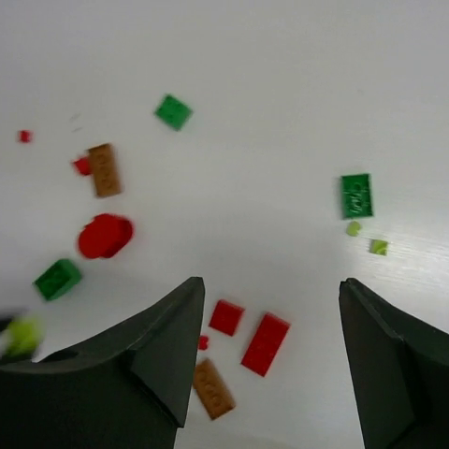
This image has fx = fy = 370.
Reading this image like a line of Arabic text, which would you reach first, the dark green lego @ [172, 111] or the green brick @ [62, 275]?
the dark green lego
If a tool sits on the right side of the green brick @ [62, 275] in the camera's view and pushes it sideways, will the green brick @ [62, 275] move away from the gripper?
yes
